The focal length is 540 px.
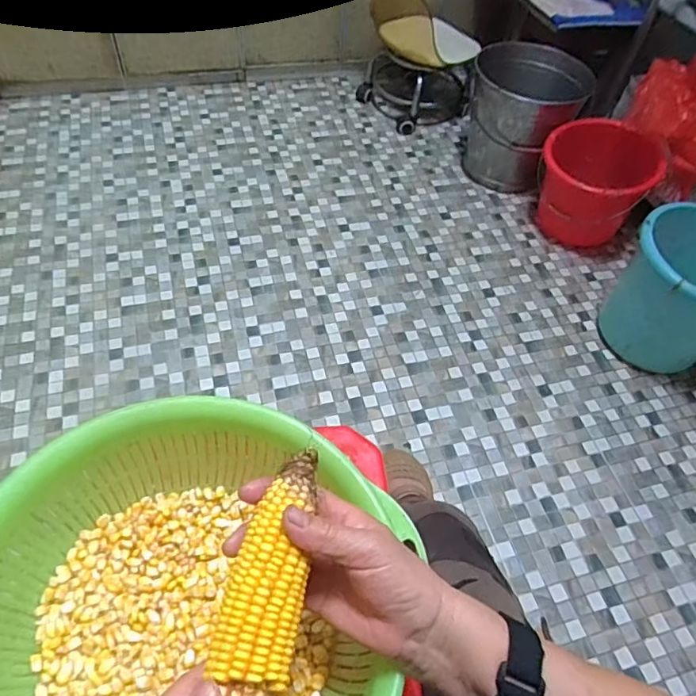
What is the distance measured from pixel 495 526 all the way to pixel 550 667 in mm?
716

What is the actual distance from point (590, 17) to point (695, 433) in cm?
113.8

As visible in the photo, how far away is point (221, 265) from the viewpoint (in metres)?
1.35

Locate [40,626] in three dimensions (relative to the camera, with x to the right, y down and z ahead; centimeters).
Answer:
(-23.5, 21.2, 41.5)

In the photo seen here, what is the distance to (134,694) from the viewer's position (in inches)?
15.49

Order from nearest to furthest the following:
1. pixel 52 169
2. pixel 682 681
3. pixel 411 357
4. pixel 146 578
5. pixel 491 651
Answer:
pixel 491 651 < pixel 146 578 < pixel 682 681 < pixel 411 357 < pixel 52 169

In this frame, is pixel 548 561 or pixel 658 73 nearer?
pixel 548 561

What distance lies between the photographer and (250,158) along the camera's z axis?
1.61 m

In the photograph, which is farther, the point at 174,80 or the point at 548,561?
the point at 174,80

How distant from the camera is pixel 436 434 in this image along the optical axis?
1.12m

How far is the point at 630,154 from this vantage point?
4.462ft

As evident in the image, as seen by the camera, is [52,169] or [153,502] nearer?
[153,502]

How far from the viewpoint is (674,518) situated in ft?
3.44

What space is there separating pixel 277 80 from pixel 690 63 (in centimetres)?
123.9

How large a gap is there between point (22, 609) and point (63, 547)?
2.01 inches

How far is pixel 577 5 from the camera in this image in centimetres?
156.2

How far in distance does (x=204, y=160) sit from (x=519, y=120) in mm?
889

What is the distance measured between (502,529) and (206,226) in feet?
3.33

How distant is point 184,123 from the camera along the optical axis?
168.9 centimetres

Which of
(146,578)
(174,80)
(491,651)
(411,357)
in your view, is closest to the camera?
(491,651)

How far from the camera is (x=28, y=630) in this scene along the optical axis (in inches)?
16.13

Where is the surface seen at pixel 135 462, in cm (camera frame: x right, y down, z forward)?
(-18.3, 9.8, 46.7)

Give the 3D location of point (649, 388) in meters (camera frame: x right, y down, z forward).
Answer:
(0.679, 0.092, 1.227)
